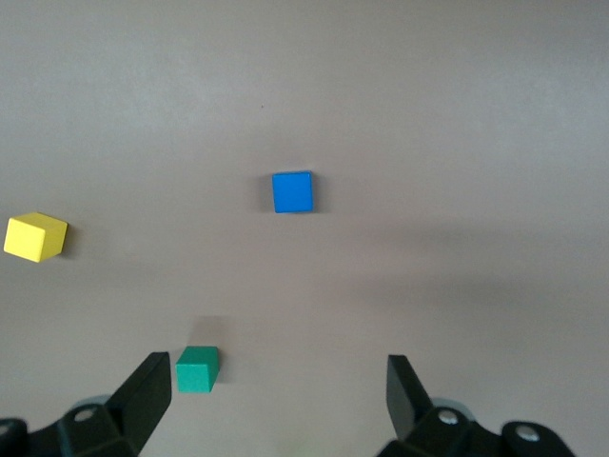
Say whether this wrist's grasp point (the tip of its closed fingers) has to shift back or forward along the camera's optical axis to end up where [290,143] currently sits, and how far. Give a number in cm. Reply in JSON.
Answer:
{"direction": "forward", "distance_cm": 34.2}

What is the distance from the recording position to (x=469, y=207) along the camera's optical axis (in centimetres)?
52.2

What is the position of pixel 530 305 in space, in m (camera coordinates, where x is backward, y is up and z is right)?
(-0.553, -0.114, 0.339)

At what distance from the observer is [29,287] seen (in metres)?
0.563

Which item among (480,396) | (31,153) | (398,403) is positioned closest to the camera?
(398,403)

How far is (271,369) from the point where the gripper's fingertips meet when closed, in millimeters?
456

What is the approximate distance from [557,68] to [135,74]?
0.557 metres

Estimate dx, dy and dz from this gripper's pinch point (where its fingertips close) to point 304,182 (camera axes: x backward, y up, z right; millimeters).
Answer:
(-305, 120, 8)

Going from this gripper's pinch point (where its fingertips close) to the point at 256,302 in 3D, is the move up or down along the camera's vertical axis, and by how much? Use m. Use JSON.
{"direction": "down", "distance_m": 0.050}

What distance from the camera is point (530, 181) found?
1.678 ft

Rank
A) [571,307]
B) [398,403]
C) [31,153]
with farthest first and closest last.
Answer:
1. [571,307]
2. [31,153]
3. [398,403]

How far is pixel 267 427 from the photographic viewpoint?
0.613 m

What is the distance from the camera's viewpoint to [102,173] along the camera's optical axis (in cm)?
52.1

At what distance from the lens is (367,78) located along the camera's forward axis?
0.485 metres

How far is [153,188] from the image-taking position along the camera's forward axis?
1.719 ft

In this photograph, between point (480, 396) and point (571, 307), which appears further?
point (480, 396)

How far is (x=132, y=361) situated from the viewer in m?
0.590

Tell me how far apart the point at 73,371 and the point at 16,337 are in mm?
103

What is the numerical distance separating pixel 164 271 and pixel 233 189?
0.166 m

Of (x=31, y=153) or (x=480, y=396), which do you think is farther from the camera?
(x=480, y=396)

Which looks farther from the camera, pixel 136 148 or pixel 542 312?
pixel 542 312

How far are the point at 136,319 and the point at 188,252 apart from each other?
0.143m

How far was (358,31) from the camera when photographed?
0.472 m

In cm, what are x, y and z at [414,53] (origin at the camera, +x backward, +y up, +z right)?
(-47.7, 23.0, 14.0)

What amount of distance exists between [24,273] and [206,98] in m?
0.389

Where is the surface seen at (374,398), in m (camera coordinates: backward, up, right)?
(-0.595, -0.273, 0.110)

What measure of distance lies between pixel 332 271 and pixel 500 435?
44.6cm
